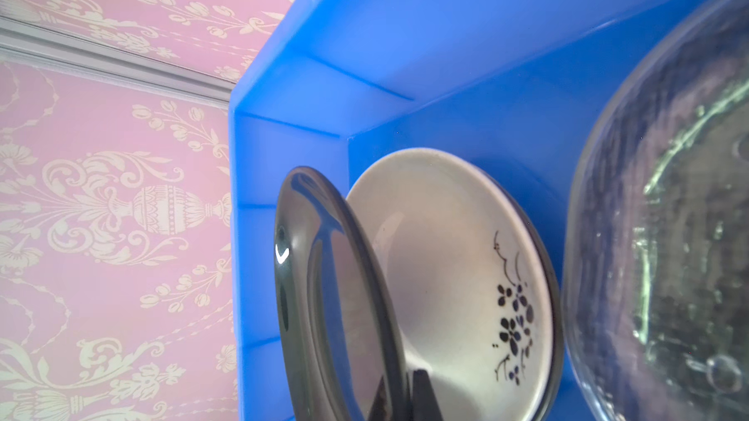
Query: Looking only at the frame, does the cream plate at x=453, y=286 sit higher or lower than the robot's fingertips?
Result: The cream plate at x=453, y=286 is higher in the frame.
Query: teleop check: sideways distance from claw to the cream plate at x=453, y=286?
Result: It comes to 2.9 centimetres to the right.
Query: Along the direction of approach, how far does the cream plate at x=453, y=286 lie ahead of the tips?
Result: 6.4 centimetres from the fingertips.
